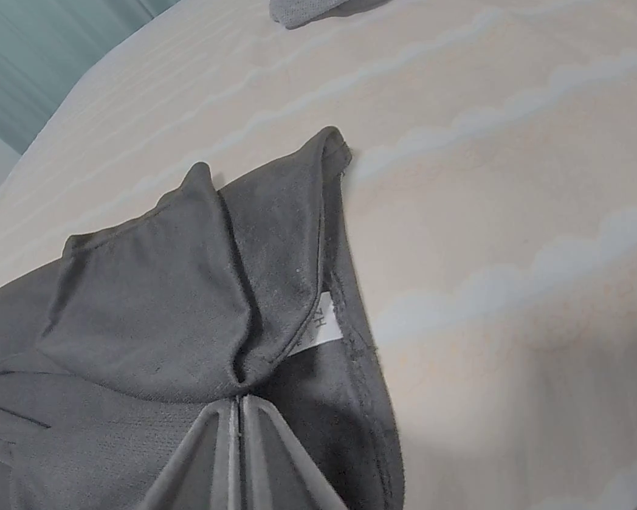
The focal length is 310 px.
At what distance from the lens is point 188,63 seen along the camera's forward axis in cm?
34.0

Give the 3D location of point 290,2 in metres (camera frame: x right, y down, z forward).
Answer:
(-0.013, -0.247, 0.259)

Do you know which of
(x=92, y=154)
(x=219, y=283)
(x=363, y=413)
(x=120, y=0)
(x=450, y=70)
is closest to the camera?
(x=363, y=413)

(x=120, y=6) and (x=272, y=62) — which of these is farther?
(x=120, y=6)

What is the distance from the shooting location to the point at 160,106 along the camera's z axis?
30.1 cm

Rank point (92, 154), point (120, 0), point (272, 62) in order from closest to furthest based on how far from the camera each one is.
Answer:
point (272, 62) → point (92, 154) → point (120, 0)

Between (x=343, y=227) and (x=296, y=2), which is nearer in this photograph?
(x=343, y=227)

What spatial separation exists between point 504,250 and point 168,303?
14.5cm

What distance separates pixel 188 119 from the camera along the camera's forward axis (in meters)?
0.254

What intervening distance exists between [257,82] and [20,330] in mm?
283

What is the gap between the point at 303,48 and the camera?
0.781 feet

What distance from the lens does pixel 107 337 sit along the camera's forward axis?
0.140 metres

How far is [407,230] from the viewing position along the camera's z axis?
0.131 metres

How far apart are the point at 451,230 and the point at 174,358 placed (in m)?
0.124

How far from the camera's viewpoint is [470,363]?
10.0cm

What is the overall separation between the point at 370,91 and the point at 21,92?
236.0 cm

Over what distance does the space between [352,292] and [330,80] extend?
152 mm

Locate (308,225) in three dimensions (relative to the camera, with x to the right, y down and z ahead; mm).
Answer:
(-4, -12, 132)

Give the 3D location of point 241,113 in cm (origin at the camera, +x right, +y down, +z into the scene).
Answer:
(-5.5, -10.8, 22.1)

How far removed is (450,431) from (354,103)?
0.554ft

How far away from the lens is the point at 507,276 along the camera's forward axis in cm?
10.9

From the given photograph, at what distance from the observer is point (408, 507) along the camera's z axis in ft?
0.274

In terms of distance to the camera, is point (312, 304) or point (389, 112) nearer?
point (312, 304)
